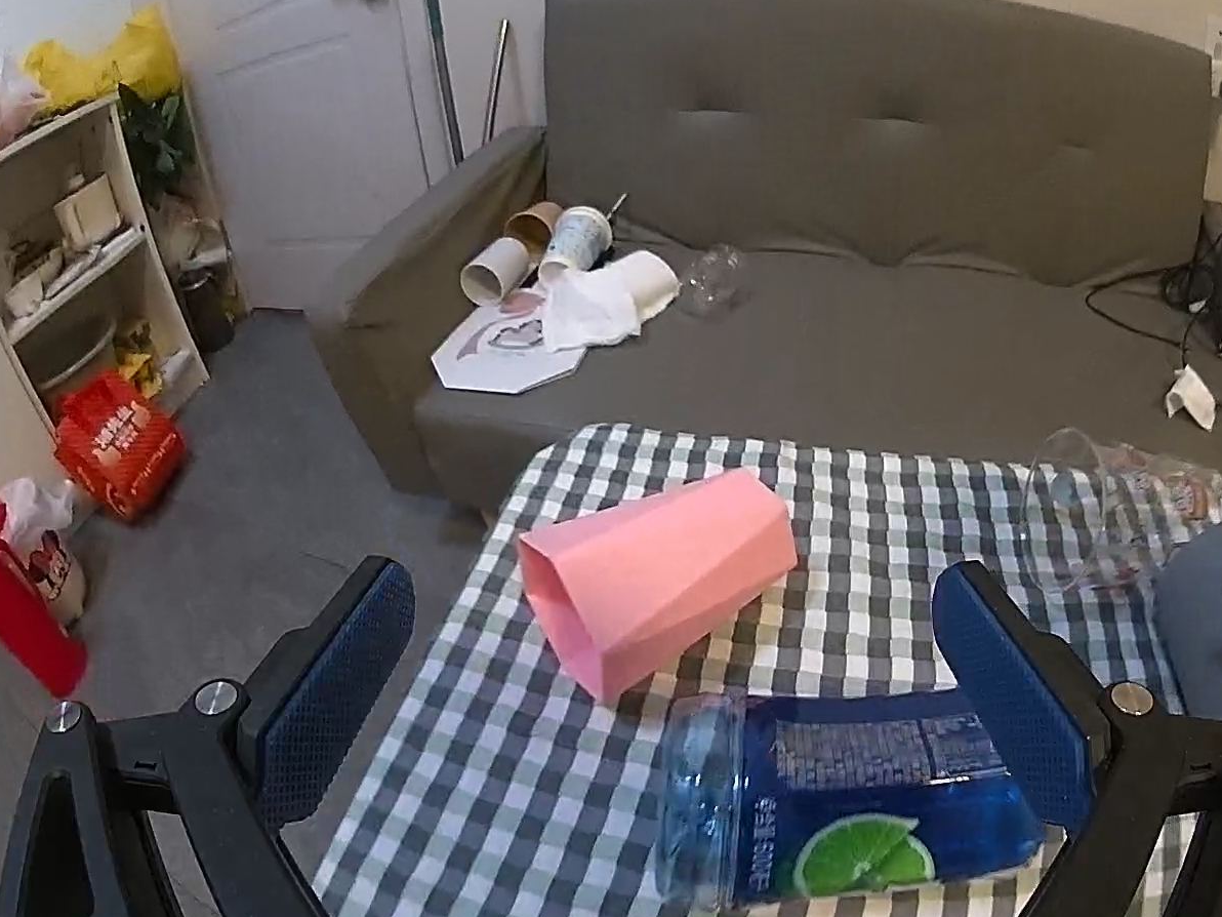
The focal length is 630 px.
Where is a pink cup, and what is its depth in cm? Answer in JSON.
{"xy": [660, 581], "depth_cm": 20.8}
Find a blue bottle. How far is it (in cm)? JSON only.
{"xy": [850, 801], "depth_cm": 12.9}
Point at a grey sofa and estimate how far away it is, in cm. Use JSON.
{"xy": [860, 257], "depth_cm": 96.4}
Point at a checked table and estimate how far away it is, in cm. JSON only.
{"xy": [512, 832], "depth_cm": 17.6}
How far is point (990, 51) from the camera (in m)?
0.775
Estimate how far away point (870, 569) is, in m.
0.264
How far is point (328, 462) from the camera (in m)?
1.108
